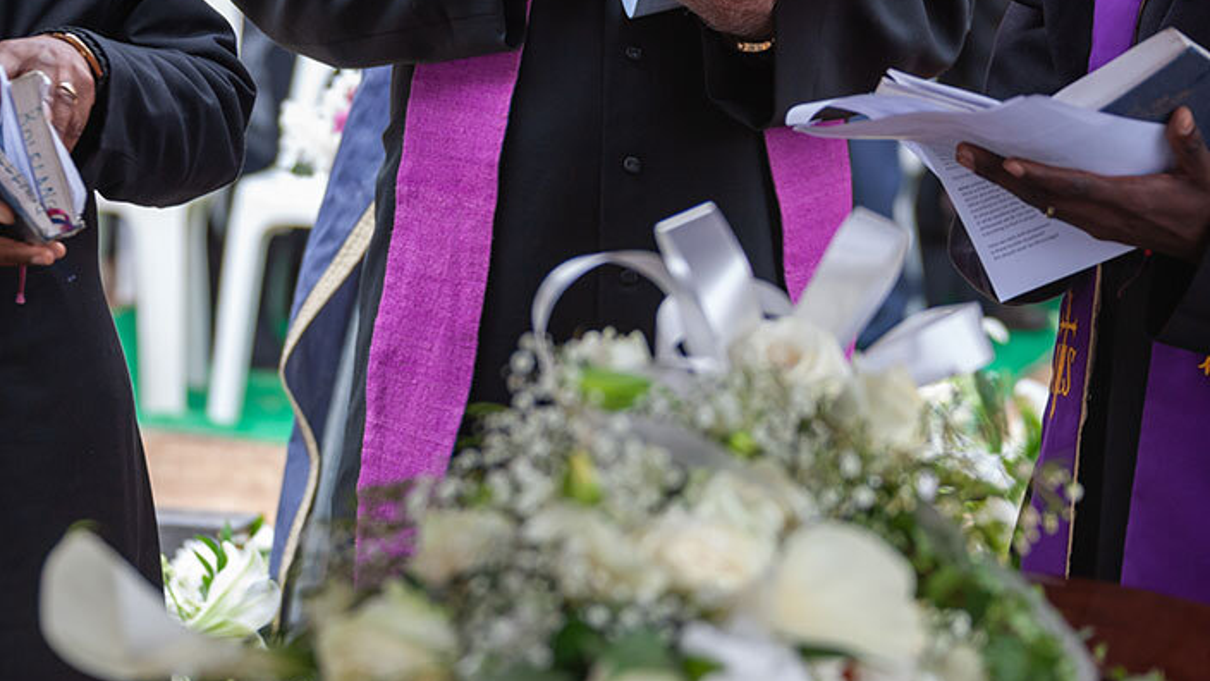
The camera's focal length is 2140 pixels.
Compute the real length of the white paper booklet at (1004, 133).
31 cm
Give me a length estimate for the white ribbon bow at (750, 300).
31 cm
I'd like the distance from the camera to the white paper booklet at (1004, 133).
184 cm
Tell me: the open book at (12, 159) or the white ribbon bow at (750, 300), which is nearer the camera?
The white ribbon bow
